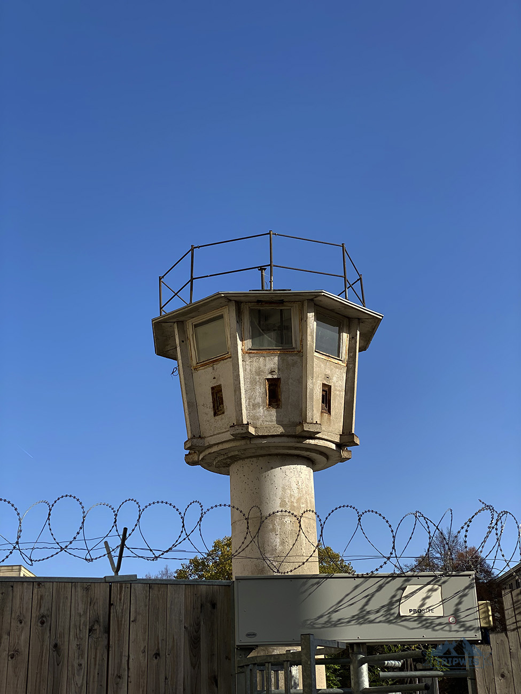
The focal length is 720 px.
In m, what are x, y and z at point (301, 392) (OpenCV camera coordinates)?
(0.62, 0.68, 10.94)

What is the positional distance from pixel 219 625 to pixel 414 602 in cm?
220

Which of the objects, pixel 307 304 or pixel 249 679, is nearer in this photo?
pixel 249 679

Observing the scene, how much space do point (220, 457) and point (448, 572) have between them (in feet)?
13.7

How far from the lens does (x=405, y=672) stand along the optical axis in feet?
24.6

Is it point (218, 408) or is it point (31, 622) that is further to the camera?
point (218, 408)

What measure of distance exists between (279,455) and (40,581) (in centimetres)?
429

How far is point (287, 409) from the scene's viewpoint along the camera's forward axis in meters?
10.9

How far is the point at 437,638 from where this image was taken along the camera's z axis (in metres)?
8.01

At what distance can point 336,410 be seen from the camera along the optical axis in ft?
37.5

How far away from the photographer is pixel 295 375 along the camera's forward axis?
11031mm

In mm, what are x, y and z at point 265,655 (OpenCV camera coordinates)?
(46, 2968, 6949)

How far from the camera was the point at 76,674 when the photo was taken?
7453 mm

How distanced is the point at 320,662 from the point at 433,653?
1249 millimetres

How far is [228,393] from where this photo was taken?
11.0 m

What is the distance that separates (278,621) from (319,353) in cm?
457

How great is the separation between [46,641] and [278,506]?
404 cm

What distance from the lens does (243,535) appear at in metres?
10.7

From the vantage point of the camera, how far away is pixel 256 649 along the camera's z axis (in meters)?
9.81

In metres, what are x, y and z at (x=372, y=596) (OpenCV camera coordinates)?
(1.26, 2.81, 8.15)
